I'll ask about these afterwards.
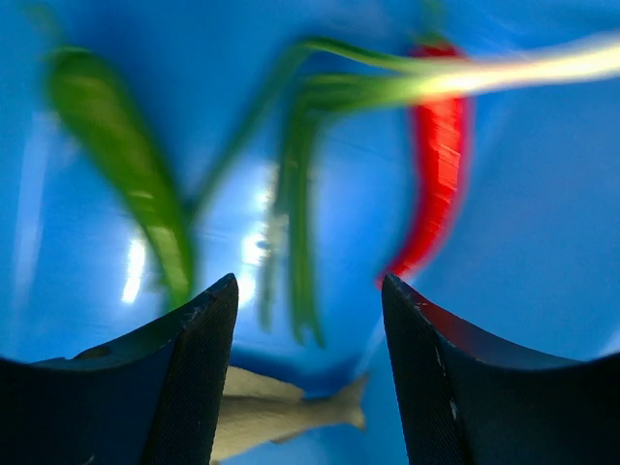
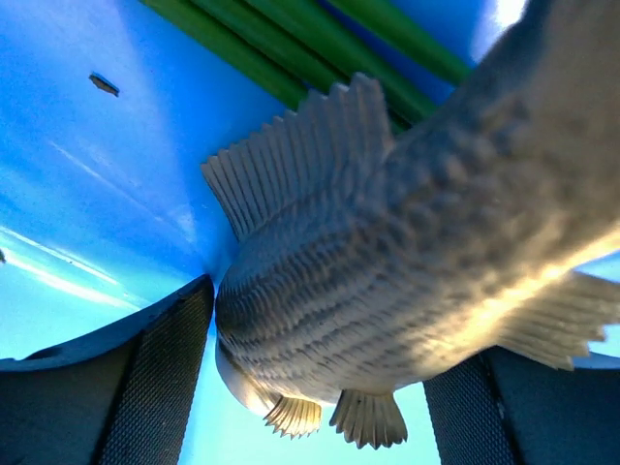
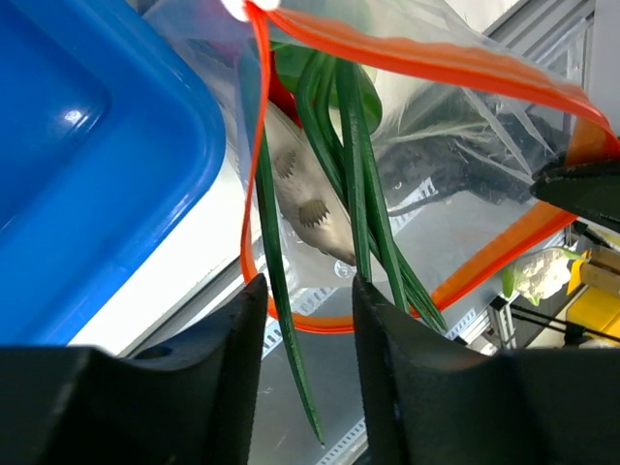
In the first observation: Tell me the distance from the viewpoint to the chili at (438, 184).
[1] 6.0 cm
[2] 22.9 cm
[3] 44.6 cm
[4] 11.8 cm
[2] 22.9 cm

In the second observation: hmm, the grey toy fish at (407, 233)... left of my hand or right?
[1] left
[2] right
[2] right

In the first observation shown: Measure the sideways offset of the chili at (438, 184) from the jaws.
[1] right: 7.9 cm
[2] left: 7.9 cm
[1] right: 7.9 cm

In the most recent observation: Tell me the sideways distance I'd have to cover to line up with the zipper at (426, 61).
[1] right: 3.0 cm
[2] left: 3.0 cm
[1] right: 3.0 cm

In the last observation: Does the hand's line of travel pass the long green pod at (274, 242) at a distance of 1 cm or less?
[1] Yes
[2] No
[2] No

